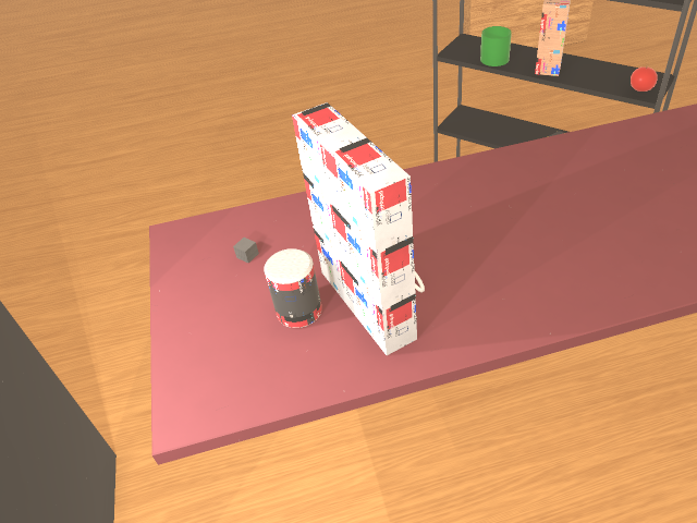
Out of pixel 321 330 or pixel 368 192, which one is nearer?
pixel 368 192

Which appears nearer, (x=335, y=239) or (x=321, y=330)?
(x=335, y=239)

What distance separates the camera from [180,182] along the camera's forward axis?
2.568 meters

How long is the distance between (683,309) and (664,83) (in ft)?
3.001

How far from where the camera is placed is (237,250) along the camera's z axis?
1092 millimetres

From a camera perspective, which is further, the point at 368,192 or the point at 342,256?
the point at 342,256

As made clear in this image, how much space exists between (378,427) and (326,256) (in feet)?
2.668

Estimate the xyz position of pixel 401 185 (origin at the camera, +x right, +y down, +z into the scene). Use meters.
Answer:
(0.063, -0.090, 0.725)

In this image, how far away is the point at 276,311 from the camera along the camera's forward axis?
38.40 inches

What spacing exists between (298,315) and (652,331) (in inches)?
50.75

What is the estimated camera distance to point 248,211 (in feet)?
3.955

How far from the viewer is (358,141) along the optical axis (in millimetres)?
785

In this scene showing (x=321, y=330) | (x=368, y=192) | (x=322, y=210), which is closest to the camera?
(x=368, y=192)

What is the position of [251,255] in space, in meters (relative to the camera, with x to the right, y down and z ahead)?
(-0.172, -0.011, 1.098)

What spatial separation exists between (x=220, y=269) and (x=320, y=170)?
0.350 m

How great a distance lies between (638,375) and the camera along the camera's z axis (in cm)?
167.9

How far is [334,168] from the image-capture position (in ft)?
2.560

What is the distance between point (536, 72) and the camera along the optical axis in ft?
5.964

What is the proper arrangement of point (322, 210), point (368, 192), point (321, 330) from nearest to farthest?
point (368, 192), point (322, 210), point (321, 330)

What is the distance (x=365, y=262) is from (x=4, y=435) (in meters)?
0.782

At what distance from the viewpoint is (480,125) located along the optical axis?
213.9 cm

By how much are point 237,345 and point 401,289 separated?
0.953 feet

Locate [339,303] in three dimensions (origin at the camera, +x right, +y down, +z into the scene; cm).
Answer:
(-1.5, 6.9, 100.9)
